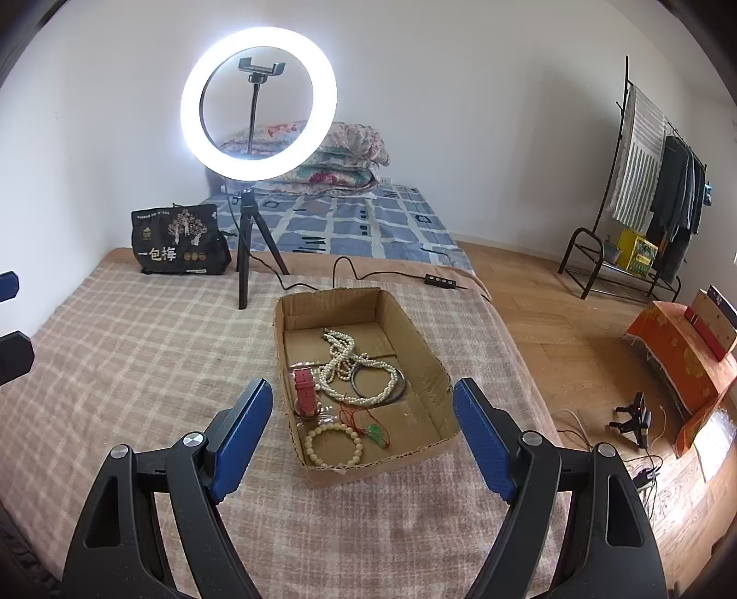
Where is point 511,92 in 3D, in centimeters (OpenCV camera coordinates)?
(87.5, -125.1, 113.7)

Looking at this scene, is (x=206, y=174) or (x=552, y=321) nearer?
(x=206, y=174)

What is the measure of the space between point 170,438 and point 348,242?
62.4 centimetres

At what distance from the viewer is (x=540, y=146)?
4.294ft

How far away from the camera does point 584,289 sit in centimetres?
133.1

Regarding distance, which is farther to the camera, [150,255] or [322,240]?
[322,240]

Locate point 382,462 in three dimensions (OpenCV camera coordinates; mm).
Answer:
(17, 131, 213)

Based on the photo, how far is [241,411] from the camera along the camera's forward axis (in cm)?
8.6

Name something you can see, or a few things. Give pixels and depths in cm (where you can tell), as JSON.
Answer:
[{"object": "cream bead bracelet", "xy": [333, 445]}, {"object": "pearl necklace", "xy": [343, 364]}, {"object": "shallow cardboard box", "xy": [417, 339], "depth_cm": 35.2}, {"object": "dark bangle", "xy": [400, 392]}, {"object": "checked blanket", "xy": [138, 350], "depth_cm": 33.4}, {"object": "red watch", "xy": [305, 392], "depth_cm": 27.2}]

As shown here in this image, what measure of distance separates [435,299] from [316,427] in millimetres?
344

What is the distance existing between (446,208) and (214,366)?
5.292 feet

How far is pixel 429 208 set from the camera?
45.94 inches

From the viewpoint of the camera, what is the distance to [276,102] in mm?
1220

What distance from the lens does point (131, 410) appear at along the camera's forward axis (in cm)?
25.4

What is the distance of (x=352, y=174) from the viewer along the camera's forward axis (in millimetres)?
1084

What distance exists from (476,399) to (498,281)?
1.439m

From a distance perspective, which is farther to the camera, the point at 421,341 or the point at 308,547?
the point at 421,341

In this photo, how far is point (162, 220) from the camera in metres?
0.461
